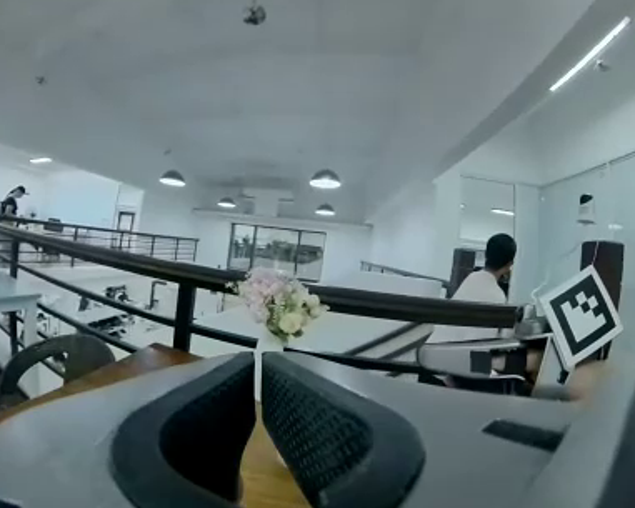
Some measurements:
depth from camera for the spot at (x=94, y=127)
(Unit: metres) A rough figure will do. 2.8 m.
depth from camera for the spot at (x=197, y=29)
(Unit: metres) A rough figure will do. 1.9 m.
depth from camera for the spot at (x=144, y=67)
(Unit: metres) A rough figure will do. 2.3 m.
